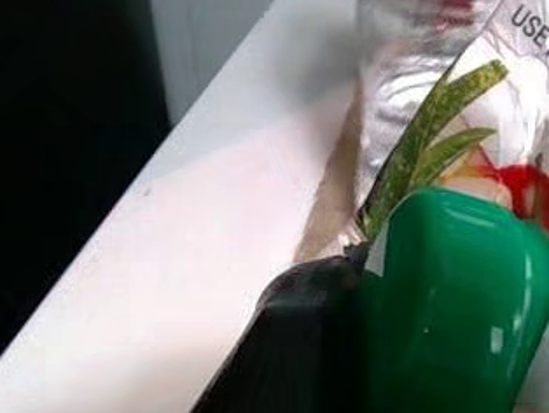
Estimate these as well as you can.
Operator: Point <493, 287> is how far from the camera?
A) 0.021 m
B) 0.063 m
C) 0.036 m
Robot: B) 0.063 m
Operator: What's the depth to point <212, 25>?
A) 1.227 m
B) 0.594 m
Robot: B) 0.594 m
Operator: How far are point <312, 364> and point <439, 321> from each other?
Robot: 0.012 m
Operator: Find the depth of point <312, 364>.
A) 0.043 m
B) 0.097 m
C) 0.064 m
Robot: C) 0.064 m
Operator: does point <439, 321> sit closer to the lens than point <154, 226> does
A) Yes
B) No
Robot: A) Yes
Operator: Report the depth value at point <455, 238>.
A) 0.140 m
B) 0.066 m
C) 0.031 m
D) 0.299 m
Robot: B) 0.066 m
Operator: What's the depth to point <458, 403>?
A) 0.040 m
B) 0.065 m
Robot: B) 0.065 m
